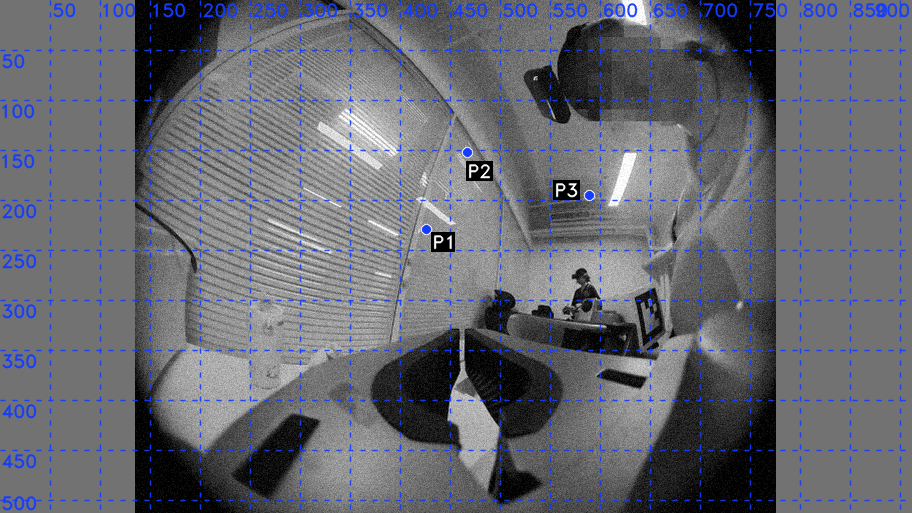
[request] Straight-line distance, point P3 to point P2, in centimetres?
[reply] around 301.4 cm
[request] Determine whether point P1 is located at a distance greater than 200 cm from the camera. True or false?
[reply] false
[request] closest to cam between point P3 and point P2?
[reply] point P2
